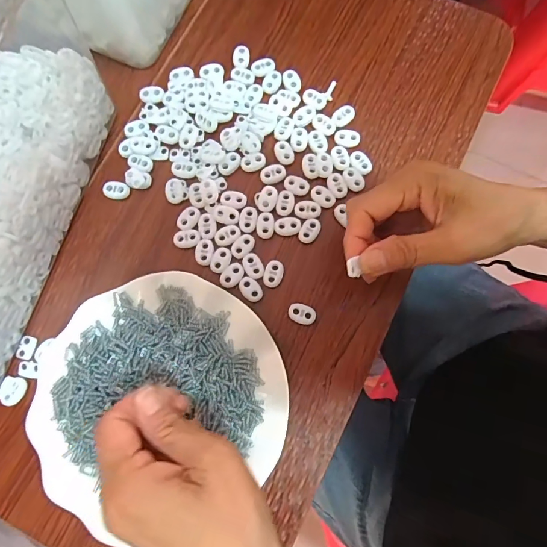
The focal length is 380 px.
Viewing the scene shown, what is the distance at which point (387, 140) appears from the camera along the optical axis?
1.148 feet

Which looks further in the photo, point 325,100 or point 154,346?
point 325,100

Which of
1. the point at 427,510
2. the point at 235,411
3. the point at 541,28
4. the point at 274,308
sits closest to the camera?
the point at 235,411

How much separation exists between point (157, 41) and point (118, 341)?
273 millimetres

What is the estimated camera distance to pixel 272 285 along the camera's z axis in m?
0.319

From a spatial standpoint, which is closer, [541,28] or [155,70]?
[155,70]

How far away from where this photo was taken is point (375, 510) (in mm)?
359

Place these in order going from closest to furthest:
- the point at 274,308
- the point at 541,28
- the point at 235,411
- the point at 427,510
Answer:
1. the point at 235,411
2. the point at 274,308
3. the point at 427,510
4. the point at 541,28

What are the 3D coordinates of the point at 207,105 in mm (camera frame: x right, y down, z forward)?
(-60, -152, 344)

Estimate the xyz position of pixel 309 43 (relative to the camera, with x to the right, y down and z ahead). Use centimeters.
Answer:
(3.5, -22.2, 36.7)

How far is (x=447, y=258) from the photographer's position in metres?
0.232

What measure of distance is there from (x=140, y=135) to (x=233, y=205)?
0.107 m

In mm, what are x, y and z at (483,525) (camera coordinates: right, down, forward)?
(184, 221, 334)

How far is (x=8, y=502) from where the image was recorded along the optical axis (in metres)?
0.292

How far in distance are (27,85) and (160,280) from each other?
19.2cm

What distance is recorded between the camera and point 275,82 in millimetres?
352

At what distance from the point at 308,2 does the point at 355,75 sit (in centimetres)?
9.0

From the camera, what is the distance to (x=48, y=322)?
1.050ft

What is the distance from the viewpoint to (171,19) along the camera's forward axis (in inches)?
14.03

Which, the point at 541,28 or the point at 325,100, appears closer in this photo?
the point at 325,100

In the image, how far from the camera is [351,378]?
31.0cm

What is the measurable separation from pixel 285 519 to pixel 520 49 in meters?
1.009

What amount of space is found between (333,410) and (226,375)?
0.299ft
